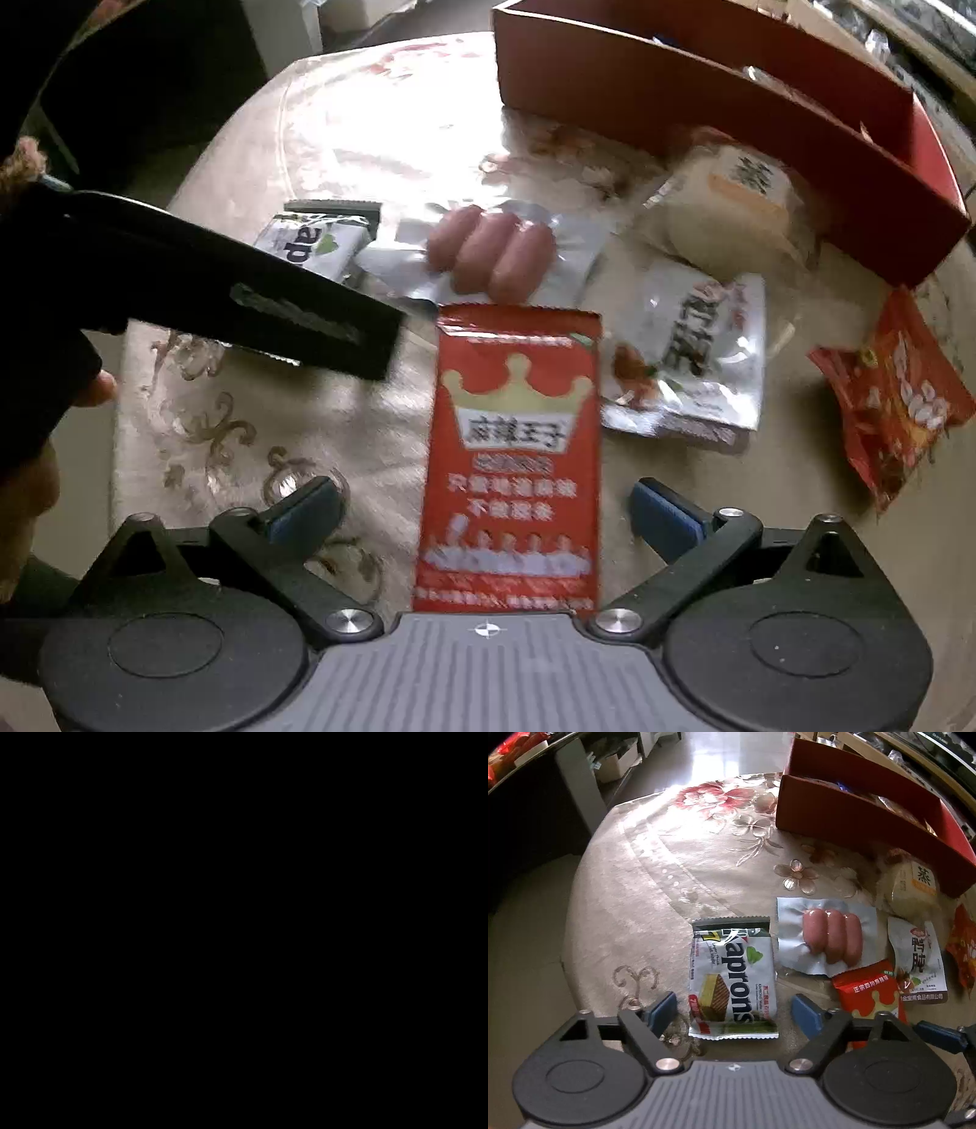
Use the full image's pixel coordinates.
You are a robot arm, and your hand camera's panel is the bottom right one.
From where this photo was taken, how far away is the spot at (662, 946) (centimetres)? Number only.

16.7

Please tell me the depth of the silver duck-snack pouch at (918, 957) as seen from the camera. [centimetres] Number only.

15.4

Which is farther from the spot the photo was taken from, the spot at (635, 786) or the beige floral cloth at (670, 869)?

spot at (635, 786)

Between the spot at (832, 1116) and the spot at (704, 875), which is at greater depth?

spot at (704, 875)

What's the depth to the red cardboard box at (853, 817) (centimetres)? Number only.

17.2

